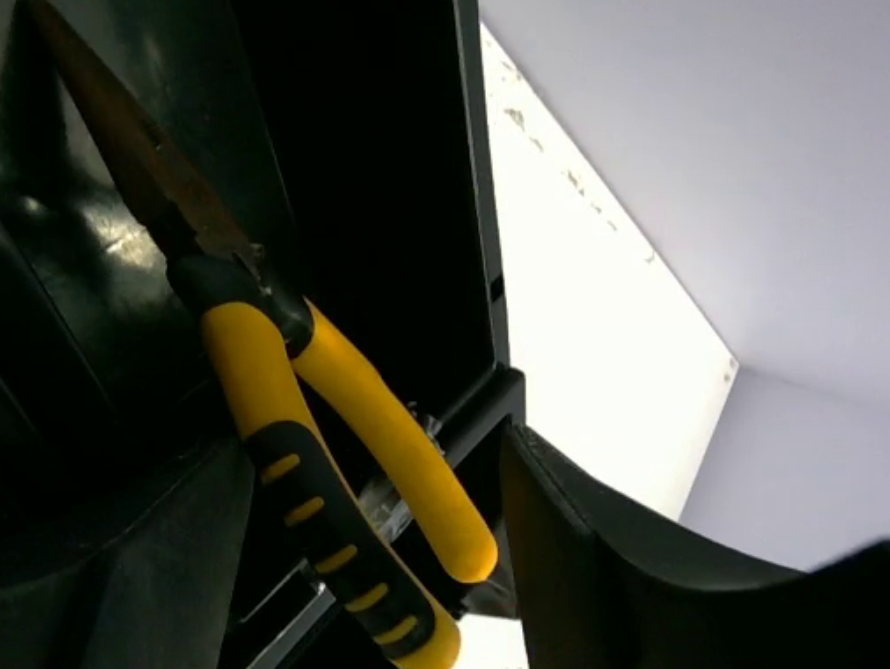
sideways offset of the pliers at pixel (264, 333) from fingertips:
2.0 cm to the left.
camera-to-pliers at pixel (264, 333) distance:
12.9 cm.
